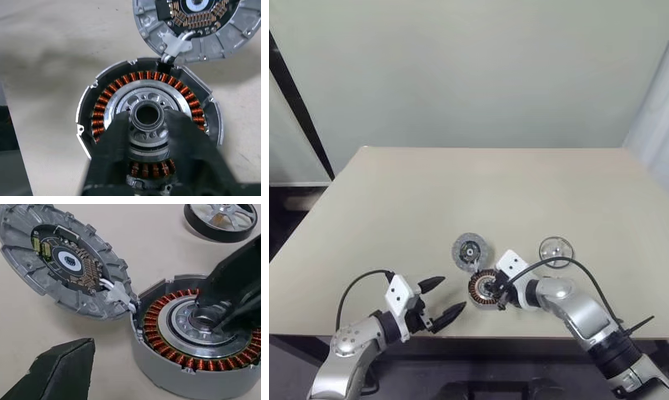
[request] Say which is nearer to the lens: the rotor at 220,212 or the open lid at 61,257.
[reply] the open lid
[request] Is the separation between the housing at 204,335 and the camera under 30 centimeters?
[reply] yes
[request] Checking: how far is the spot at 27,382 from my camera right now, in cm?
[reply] 7.2 centimeters
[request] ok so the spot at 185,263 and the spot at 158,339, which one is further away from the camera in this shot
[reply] the spot at 185,263
